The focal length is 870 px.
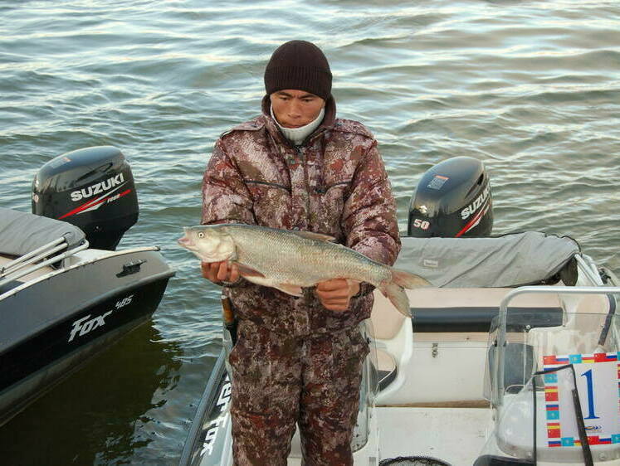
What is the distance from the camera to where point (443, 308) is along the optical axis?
15.7 ft

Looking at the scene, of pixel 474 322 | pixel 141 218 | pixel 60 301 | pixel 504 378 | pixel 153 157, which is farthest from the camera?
pixel 153 157

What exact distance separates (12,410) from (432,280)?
9.56ft

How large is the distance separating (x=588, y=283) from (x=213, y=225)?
99.9 inches

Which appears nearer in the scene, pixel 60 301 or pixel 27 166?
pixel 60 301

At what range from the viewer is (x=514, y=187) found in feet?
33.5

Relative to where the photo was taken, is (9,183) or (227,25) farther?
(227,25)

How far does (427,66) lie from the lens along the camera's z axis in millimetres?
14734

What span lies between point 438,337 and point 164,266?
2.76 meters

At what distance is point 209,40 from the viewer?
15852mm

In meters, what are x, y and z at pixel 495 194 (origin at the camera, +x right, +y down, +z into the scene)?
(2.15, -0.45, 10.03)

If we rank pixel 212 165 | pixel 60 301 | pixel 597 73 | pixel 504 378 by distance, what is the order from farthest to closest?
pixel 597 73, pixel 60 301, pixel 504 378, pixel 212 165

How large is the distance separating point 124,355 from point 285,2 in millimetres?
12699

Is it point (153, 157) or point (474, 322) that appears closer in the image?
point (474, 322)

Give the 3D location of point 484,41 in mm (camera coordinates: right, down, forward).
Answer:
(3208, -3537, 15930)

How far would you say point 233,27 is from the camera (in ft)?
54.6

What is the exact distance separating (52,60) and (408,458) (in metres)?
12.0

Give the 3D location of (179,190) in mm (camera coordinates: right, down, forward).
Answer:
(-1510, -495, 10031)

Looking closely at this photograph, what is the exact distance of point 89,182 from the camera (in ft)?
22.6

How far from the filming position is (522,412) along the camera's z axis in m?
3.49

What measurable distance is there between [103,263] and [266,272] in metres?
3.59

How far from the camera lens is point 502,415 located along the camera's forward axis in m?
3.57

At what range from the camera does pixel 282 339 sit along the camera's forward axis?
121 inches
